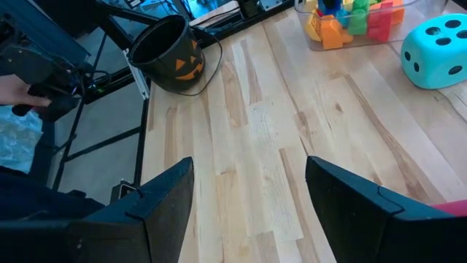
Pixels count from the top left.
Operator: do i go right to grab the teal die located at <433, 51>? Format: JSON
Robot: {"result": true}
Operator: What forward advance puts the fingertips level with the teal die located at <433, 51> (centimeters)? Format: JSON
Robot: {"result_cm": 25.9}
